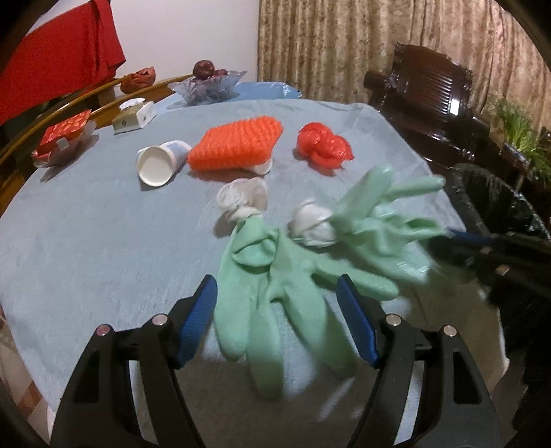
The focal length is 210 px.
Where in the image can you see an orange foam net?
[238, 145]

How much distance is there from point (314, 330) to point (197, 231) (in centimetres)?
13.1

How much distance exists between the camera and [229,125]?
9.30 inches

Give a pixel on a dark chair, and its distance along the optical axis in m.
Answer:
(430, 90), 1.089 m

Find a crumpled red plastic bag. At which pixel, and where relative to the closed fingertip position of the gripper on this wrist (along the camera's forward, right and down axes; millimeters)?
[324, 145], offset (109, 56, -133)

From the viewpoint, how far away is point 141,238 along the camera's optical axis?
17.8 centimetres

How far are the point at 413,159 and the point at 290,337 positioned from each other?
11.40 inches

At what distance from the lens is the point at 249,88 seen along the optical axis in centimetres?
74.7

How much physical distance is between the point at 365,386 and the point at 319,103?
526mm

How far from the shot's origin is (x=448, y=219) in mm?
180

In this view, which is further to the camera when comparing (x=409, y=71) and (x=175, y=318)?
(x=409, y=71)

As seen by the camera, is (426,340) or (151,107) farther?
(151,107)

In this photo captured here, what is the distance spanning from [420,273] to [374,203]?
6.1 centimetres

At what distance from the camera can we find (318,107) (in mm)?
432

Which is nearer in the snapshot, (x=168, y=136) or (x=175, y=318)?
(x=175, y=318)

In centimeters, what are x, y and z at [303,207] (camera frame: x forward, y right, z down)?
(16.2, 2.0, -1.4)

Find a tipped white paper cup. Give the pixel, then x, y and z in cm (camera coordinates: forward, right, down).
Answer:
(158,165), at (22.6, -14.8, -7.5)

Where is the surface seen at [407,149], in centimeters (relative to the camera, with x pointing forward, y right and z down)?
(27.1, 20.4, -12.0)

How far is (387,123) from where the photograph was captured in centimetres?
33.3

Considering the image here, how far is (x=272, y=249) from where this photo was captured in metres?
0.147

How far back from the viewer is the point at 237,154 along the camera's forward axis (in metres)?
0.203
